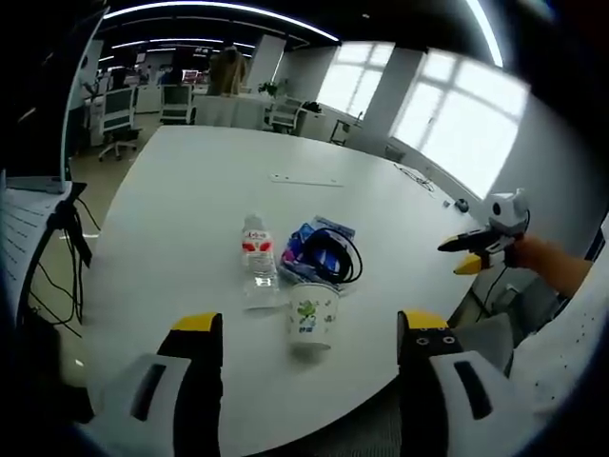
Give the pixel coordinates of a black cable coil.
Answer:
[335, 254]

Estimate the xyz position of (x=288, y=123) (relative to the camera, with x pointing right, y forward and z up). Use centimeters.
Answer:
(-36.7, 315.3, 179.4)

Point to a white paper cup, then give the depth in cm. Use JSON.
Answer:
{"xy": [314, 317], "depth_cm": 22.9}

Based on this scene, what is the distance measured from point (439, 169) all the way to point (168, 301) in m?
2.81

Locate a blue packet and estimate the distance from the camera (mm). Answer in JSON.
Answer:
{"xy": [306, 243], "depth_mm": 361}

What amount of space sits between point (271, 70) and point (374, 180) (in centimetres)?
568.7

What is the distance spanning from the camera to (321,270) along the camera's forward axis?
0.33 m

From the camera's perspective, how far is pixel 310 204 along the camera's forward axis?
557 millimetres

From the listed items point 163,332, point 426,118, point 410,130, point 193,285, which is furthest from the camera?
point 410,130

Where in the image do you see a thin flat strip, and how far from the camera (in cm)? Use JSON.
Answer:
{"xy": [306, 179], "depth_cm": 68.3}

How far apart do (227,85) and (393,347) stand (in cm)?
289.0

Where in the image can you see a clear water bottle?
(257,259)

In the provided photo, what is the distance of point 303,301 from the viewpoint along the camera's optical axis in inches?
9.68

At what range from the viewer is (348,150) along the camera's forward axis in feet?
4.38

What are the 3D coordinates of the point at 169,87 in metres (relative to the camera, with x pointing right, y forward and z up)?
(-1.758, 1.579, 1.749)

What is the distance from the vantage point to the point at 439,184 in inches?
85.03

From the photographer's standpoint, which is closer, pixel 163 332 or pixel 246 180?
pixel 163 332

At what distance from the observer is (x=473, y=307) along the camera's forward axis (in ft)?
5.29

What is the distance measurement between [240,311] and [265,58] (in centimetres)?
630.2

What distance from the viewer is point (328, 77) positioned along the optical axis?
3659 mm

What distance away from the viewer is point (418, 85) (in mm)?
2130
